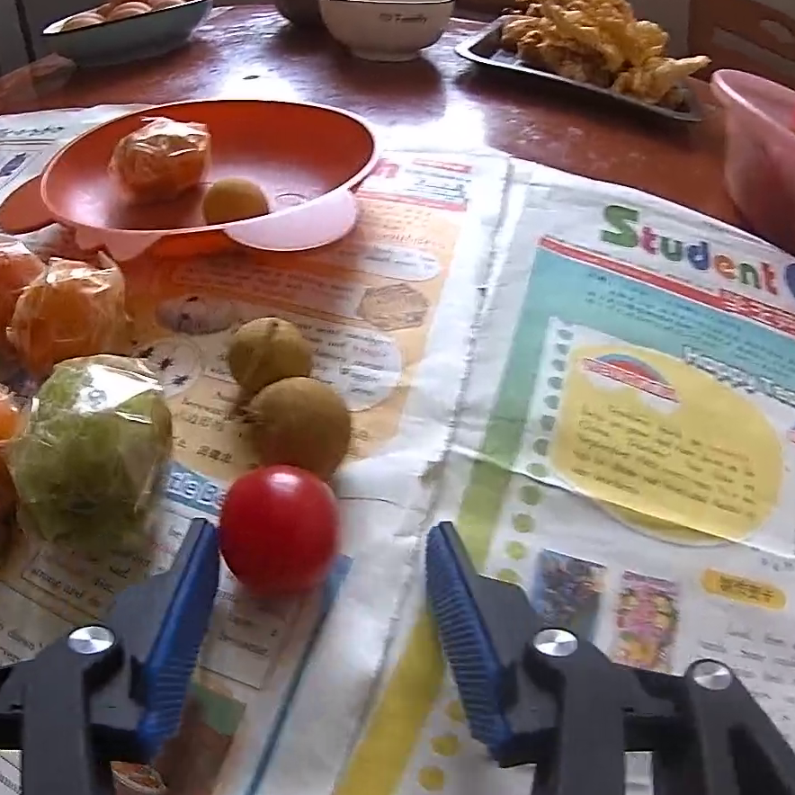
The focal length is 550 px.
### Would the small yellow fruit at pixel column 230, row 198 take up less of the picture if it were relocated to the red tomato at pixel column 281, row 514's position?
No

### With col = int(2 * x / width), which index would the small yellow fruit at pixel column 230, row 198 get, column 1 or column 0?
Column 0

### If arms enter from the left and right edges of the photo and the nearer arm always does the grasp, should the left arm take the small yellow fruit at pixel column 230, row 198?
Yes

